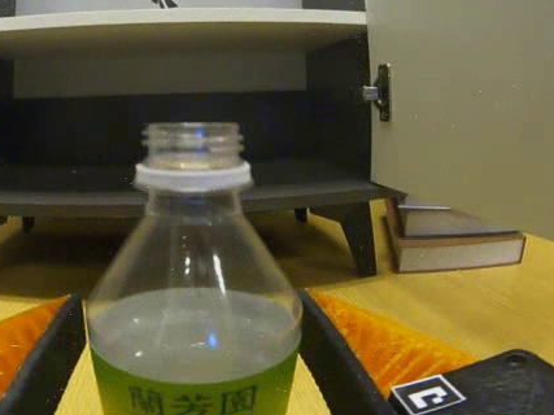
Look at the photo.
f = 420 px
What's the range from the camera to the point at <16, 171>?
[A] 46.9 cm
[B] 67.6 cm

A

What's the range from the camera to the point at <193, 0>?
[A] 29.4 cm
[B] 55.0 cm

B

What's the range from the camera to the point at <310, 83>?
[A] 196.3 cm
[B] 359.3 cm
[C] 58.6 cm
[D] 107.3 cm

C

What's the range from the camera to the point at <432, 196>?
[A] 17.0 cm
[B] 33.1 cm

B

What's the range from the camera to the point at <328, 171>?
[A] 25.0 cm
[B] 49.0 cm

B

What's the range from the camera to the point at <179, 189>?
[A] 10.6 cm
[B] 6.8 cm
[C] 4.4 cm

A

